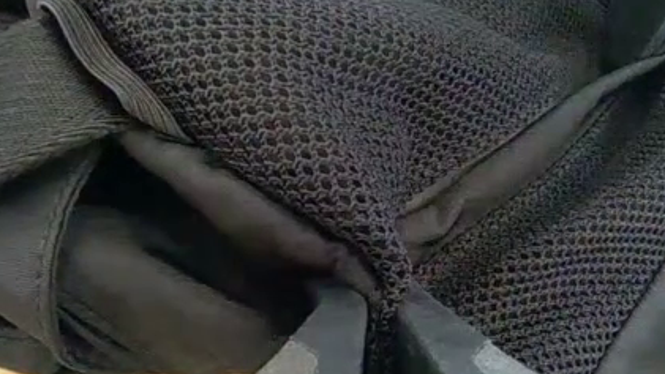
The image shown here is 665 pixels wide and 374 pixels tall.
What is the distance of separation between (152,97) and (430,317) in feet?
0.207

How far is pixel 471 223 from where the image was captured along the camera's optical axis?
0.384 feet

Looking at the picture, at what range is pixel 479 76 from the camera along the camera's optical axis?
0.122m

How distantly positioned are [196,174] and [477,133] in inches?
2.53

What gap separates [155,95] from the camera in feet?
0.311

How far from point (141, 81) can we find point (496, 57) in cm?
8.3

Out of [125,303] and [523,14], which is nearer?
[125,303]

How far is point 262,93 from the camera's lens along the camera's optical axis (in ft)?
0.308

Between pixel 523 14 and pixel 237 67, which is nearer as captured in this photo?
pixel 237 67

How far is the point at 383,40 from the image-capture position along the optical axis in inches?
4.33

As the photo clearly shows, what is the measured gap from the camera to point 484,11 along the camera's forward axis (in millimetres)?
142

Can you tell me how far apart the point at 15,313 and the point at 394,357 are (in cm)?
7.3

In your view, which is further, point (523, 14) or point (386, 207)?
point (523, 14)

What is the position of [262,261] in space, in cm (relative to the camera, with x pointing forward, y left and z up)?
(9.9, 1.4, -1.5)

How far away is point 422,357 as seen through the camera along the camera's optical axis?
7.2 cm

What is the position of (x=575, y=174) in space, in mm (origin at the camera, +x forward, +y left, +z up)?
(130, -61, 3)

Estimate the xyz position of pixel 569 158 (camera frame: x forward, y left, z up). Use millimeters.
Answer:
(131, -60, 7)

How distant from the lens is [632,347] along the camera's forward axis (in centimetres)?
12.3

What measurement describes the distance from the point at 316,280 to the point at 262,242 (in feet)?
0.041

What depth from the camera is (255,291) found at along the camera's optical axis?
0.105m

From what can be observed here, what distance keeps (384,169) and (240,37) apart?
0.038m
